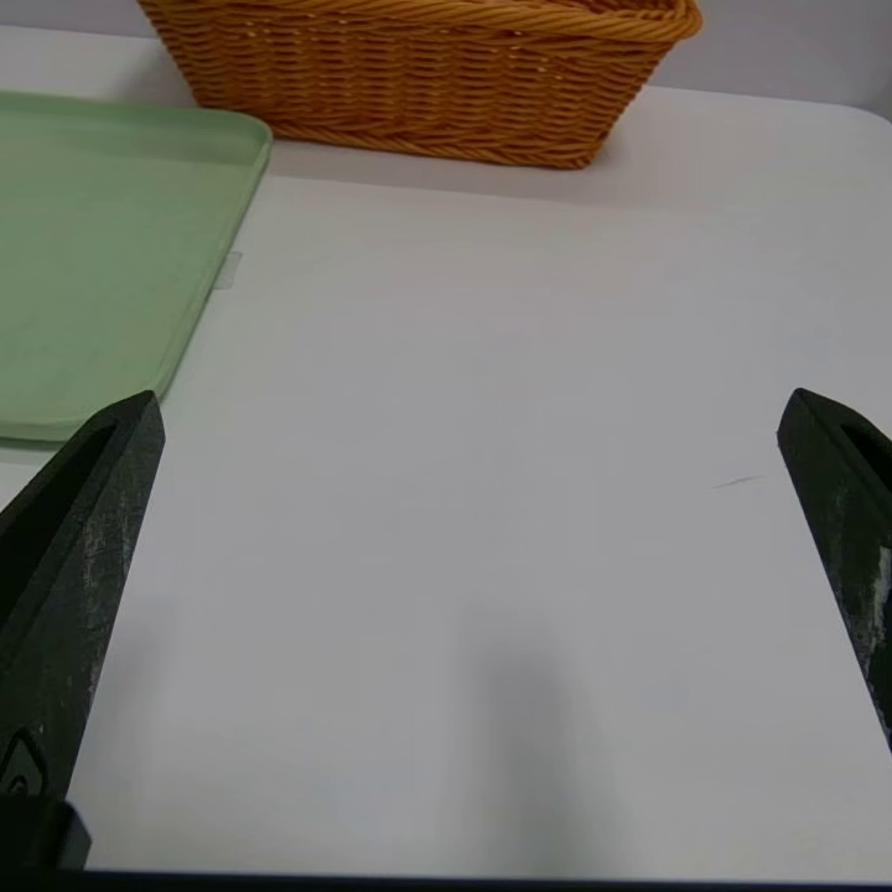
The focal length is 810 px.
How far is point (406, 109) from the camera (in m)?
0.425
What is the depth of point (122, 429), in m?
0.106
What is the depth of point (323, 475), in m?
0.256
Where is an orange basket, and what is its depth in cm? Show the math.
Pixel: (499, 82)
Edges: (190, 84), (642, 84)
Size in pixels = 642 - 190 = 452 px
Physical size: about 23.7 cm
Distance from the camera = focal length * physical size / size in pixels = 810 * 23.7 / 452 = 42.5 cm
